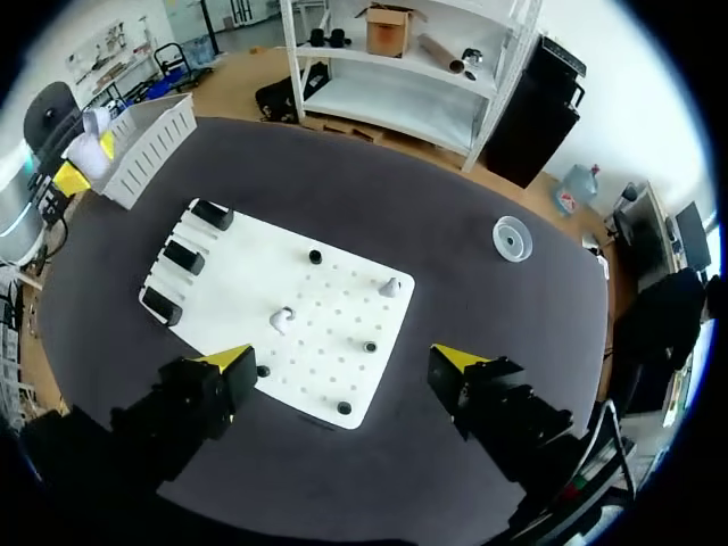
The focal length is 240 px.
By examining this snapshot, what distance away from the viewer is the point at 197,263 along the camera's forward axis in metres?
0.205

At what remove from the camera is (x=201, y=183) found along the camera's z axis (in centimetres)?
28.9

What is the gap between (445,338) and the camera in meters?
0.219

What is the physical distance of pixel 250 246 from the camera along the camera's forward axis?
0.246 m

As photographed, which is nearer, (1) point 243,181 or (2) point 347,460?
(2) point 347,460

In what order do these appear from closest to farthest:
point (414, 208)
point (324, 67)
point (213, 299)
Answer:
1. point (213, 299)
2. point (414, 208)
3. point (324, 67)

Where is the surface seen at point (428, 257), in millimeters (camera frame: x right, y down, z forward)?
(85, -8, 251)

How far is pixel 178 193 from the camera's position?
284mm

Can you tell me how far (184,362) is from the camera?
0.215 ft

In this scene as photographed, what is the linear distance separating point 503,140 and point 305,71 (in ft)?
4.296

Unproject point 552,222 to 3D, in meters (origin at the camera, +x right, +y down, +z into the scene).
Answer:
(1.379, -0.292, 1.187)

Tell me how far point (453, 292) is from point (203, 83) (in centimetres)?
341.8

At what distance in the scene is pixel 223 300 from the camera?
0.222 meters

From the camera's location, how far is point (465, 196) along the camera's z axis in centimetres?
28.6

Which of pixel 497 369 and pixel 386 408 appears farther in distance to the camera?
pixel 386 408

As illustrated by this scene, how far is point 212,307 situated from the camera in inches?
8.63

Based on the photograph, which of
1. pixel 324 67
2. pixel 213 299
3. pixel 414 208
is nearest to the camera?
pixel 213 299

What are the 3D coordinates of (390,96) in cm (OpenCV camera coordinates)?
(28.2, -116.5, 134.1)

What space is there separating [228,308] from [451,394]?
0.215 metres

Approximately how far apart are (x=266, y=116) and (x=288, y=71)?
1050 millimetres

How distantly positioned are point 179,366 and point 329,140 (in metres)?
0.337

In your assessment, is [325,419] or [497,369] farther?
[325,419]

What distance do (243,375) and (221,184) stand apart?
28.9cm
